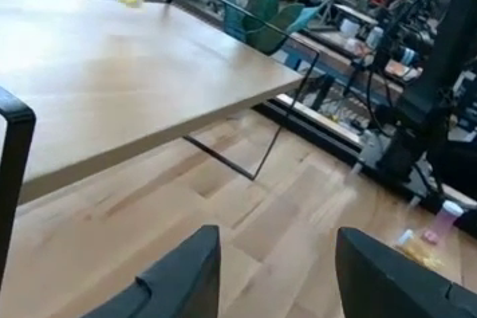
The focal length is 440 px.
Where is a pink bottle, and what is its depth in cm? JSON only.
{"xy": [450, 211], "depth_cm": 59.7}
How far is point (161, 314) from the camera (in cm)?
6.3
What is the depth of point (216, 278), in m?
0.093
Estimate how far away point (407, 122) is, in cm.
70.0
